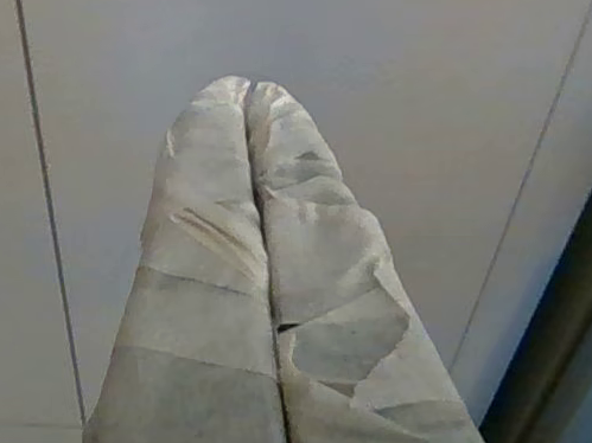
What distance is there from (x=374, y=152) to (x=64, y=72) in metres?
0.335

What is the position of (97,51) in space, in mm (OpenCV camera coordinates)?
(-196, -166, 722)

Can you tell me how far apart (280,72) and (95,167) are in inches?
9.61

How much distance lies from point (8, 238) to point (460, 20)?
0.572 meters

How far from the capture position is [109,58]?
0.728m

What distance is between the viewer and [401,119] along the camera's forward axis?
0.807 meters

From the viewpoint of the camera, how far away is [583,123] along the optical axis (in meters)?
0.833

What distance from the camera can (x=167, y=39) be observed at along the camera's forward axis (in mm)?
717

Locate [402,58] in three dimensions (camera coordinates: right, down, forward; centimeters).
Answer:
(9.8, -15.8, 75.3)

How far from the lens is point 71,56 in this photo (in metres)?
0.722

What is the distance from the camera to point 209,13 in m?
0.701

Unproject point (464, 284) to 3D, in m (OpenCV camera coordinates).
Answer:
(0.200, 0.076, 1.008)

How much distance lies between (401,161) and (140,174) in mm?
281

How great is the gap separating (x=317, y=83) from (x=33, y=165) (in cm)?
32.5

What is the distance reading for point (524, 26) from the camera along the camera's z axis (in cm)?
74.0

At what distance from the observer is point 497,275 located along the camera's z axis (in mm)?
1000

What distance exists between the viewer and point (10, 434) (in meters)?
1.237

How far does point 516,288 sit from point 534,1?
0.415 meters
